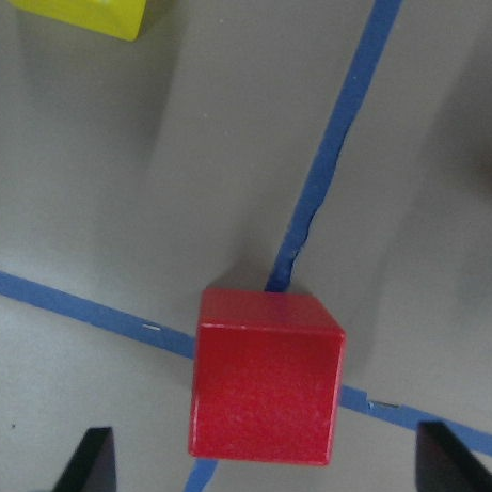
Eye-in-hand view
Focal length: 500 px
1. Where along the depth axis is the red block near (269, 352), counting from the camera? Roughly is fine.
Close to 6 inches.
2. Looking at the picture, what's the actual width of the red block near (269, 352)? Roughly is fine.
Maybe 2 inches.
